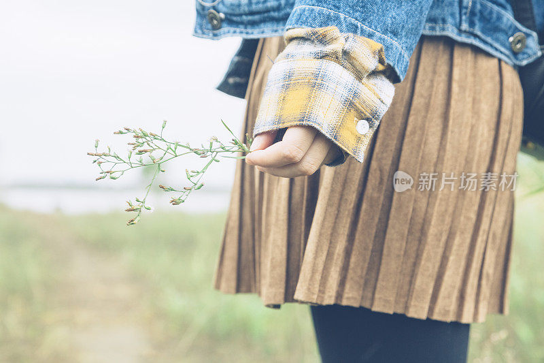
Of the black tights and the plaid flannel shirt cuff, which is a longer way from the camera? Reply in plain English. Of the black tights and the plaid flannel shirt cuff, the more remote from the camera is the black tights.
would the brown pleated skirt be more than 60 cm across no
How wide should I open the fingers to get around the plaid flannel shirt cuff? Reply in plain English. In reality, the plaid flannel shirt cuff is 13.0 cm wide.
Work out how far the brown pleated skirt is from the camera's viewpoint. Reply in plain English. Relative to the camera, the brown pleated skirt sits at a depth of 82.7 cm.
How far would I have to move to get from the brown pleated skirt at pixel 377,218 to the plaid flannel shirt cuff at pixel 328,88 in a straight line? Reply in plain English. The segment joining the brown pleated skirt at pixel 377,218 and the plaid flannel shirt cuff at pixel 328,88 has a length of 19.7 cm.
